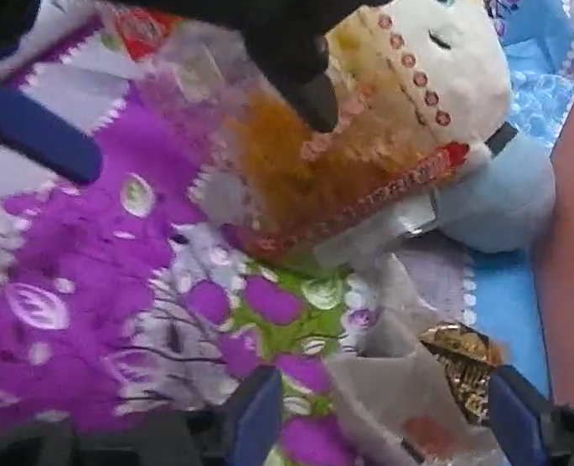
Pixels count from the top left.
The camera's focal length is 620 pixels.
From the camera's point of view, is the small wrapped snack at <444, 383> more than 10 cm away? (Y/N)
Y
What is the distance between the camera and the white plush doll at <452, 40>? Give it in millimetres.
~250 mm
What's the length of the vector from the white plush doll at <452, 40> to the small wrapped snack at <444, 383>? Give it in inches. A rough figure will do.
~6 in
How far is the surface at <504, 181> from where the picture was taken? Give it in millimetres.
~267 mm
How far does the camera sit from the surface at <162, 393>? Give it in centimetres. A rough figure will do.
~20 cm
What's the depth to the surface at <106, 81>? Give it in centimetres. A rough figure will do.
~35 cm
